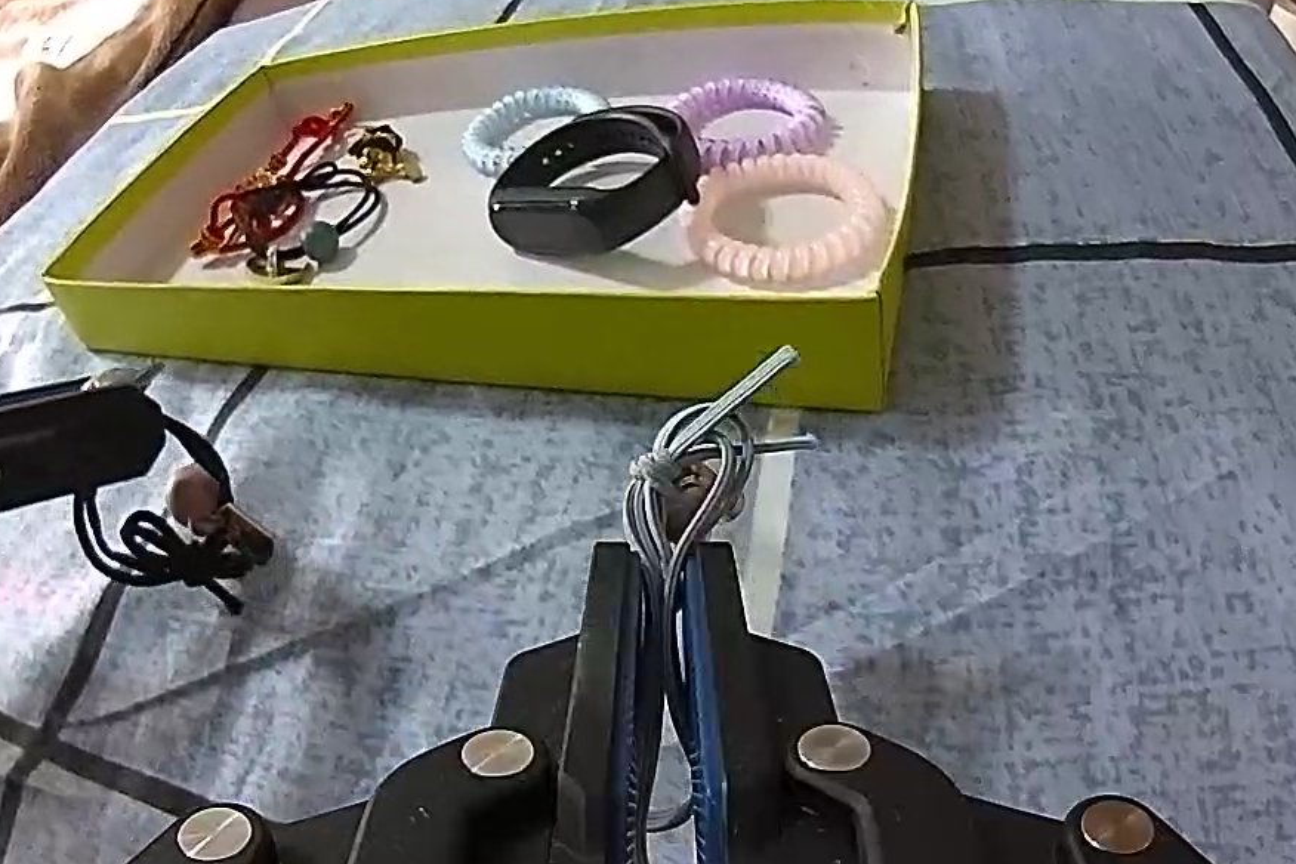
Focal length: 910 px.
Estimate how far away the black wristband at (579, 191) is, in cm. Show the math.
True span ≈ 6.1 cm
Opposite edges: (501, 237), (689, 129)
Span in pixels = √((689 − 501)² + (237 − 129)²) = 217 px
Distance = focal length × true span ÷ span in pixels = 910 × 6.1 ÷ 217 = 25.6 cm
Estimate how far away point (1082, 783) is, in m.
0.125
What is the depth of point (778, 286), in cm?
22.9
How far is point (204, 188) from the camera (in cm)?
33.8
